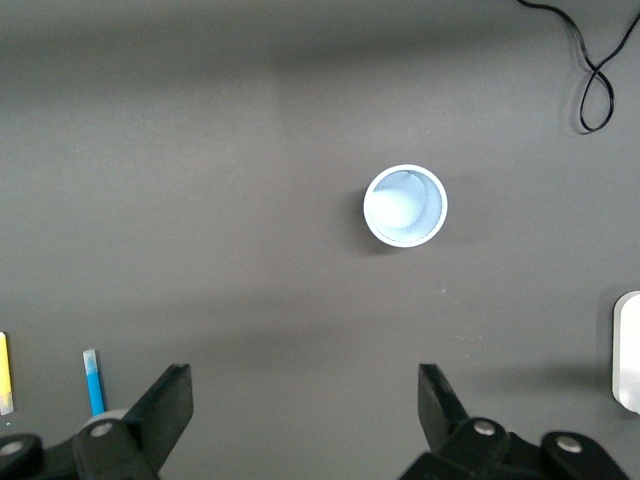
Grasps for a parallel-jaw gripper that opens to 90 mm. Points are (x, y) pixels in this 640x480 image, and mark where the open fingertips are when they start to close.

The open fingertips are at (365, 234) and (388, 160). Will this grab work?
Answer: Yes

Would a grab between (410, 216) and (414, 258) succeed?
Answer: Yes

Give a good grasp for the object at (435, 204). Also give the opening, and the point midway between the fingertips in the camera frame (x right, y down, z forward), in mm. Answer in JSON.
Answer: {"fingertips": [[361, 180], [439, 177]], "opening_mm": 90, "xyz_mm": [91, -73, 452]}

